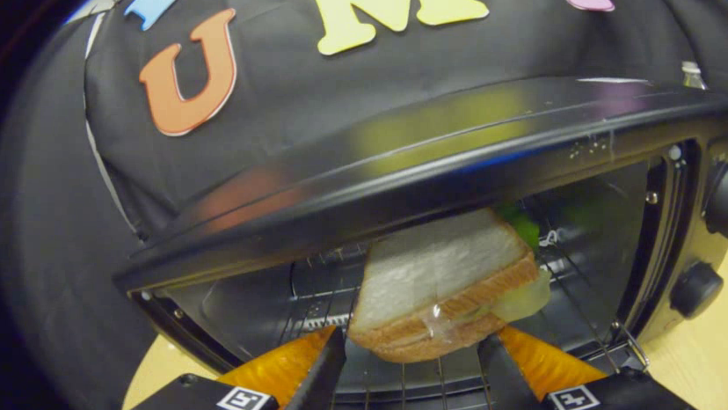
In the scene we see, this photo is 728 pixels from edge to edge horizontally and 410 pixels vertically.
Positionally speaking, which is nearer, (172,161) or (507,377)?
(507,377)

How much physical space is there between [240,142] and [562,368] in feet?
1.95

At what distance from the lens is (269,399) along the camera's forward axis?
6.8cm

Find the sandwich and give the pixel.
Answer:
(441, 284)

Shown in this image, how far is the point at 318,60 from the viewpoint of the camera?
0.47 meters

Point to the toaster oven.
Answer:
[459,161]

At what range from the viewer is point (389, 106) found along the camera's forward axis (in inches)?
18.72

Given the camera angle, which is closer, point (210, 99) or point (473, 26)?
point (473, 26)

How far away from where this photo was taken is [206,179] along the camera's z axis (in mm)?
553

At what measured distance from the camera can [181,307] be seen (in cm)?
11.6

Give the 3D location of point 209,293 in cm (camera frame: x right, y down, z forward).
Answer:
(-9.1, 5.4, 14.1)

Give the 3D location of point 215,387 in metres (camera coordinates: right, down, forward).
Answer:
(-0.055, 0.067, 0.068)

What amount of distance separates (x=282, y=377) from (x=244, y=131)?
0.53 metres

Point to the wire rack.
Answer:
[406, 395]

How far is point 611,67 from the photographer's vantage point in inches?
15.00

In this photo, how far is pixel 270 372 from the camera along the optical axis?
94 millimetres

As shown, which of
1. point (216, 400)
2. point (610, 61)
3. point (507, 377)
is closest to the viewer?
point (216, 400)

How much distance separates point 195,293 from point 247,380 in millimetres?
66

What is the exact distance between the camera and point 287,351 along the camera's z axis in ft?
0.37

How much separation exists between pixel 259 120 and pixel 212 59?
226 millimetres
